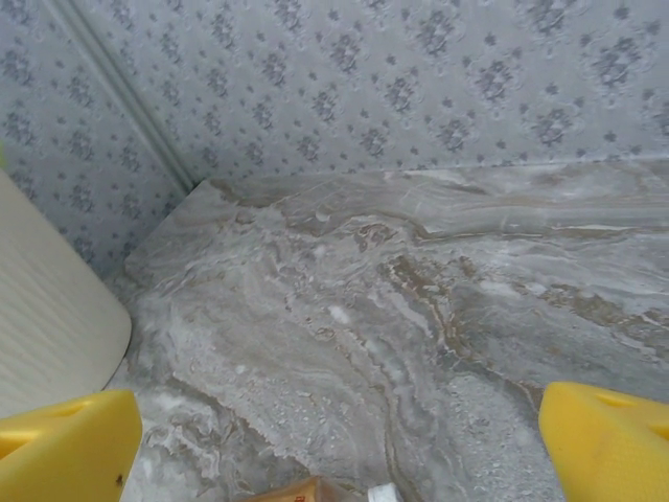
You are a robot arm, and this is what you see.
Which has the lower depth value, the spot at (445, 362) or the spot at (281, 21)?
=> spot at (445, 362)
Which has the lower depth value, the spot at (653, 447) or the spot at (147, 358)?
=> spot at (653, 447)
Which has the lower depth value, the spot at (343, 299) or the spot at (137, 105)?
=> spot at (343, 299)
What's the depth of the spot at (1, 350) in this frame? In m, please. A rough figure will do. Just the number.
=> 0.37
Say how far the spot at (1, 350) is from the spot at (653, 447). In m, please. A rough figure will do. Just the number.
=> 0.48
